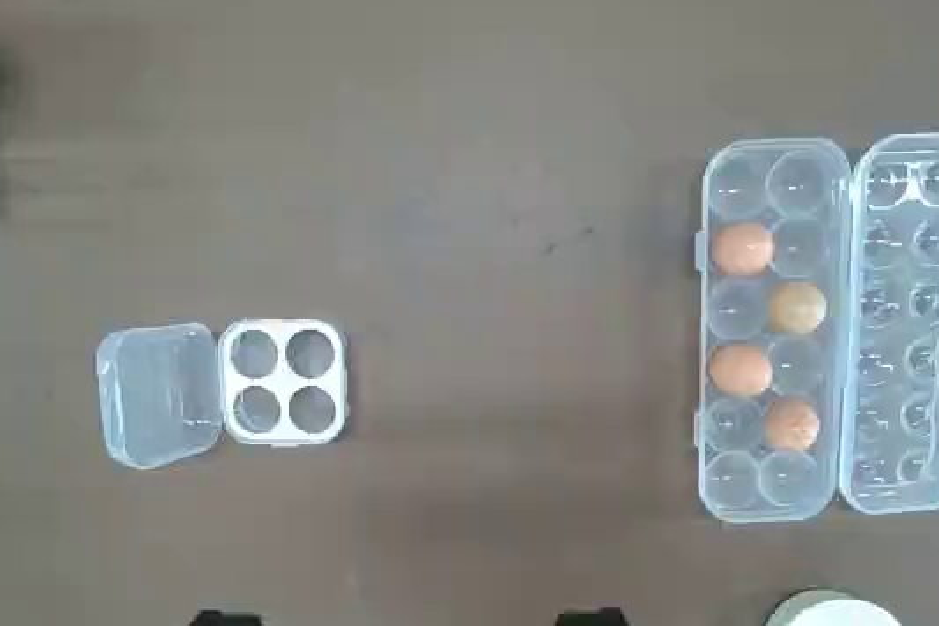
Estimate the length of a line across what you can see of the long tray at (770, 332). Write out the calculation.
Physical span ≈ 26.5 cm
Opposite edges: (854, 170), (854, 506)
Apparent span = 506 - 170 = 336 px
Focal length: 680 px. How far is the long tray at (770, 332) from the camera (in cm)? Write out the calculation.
Depth = focal length * physical span / apparent span = 680 * 26.5 / 336 = 53.6 cm
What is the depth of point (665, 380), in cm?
57.3
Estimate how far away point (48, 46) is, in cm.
53.5
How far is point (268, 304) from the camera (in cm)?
57.0
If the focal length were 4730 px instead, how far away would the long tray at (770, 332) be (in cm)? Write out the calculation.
Depth = focal length * physical span / apparent span = 4730 * 26.5 / 336 = 373.1 cm
